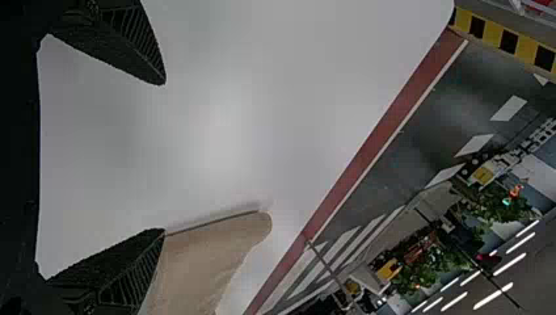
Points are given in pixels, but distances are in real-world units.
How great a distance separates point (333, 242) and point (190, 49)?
464.8 centimetres

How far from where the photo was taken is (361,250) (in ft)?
21.008

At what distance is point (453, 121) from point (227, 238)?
4246 millimetres

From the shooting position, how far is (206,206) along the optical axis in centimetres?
38.3

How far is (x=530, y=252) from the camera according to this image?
745.2 centimetres

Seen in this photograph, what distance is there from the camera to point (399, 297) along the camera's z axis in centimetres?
946.5

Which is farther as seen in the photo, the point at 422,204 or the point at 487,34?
the point at 422,204

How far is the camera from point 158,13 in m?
0.192

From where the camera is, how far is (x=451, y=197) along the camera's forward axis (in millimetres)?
8177

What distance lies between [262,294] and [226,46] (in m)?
4.586

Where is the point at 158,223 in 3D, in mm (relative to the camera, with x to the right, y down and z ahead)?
(-147, 83, 347)

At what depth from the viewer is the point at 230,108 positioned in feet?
0.944

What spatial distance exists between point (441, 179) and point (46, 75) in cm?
721.4

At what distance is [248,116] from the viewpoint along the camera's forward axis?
0.310m

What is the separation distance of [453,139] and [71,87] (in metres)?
5.283

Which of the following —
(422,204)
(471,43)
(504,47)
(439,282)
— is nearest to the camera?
(504,47)

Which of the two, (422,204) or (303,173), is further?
(422,204)

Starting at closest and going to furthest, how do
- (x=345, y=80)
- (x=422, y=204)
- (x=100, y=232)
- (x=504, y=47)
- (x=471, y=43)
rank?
(x=100, y=232)
(x=345, y=80)
(x=504, y=47)
(x=471, y=43)
(x=422, y=204)

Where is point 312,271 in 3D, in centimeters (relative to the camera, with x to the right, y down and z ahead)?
(62.7, 207.5, 512.8)

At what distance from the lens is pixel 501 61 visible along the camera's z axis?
3339 mm

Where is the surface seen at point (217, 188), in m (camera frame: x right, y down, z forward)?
(-0.079, 0.041, 0.367)

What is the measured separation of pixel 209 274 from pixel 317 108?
1.202 feet

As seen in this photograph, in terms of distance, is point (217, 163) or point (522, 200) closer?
point (217, 163)
